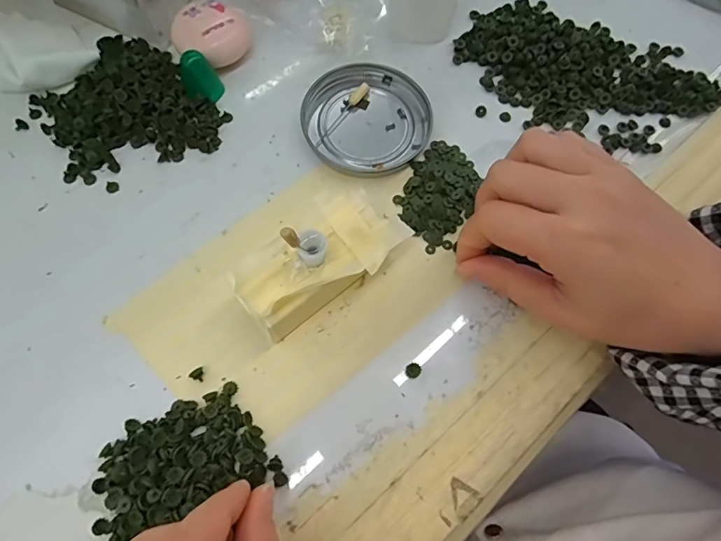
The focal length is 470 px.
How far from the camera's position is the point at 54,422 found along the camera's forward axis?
0.758 feet

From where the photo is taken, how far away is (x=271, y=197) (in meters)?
0.278

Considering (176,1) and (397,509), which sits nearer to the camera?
(397,509)

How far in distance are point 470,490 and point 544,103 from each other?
0.778 ft

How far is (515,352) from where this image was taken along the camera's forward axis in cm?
25.1

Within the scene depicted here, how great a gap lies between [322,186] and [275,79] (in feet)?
0.274

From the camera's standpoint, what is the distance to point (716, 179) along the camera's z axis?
28.6 cm

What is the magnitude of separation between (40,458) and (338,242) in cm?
17.7

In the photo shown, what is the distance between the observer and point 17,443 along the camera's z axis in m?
0.228

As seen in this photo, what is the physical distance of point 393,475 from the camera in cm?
22.7

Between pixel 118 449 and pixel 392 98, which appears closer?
pixel 118 449

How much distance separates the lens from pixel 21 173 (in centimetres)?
27.8

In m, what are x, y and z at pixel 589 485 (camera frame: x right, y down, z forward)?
(0.144, 0.135, 0.294)

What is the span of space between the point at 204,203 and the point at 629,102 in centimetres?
27.7

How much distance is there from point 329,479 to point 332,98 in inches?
8.81

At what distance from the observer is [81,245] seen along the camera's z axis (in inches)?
10.38

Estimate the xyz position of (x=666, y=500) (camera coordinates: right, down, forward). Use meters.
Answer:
(0.179, 0.134, 0.274)

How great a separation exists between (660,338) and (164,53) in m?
0.330

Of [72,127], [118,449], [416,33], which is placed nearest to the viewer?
[118,449]

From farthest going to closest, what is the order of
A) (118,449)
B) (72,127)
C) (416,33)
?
(416,33) > (72,127) > (118,449)

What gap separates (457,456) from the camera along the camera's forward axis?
231 millimetres

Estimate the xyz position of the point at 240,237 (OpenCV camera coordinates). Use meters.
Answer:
(-0.069, -0.019, 0.269)

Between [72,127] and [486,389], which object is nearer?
[486,389]
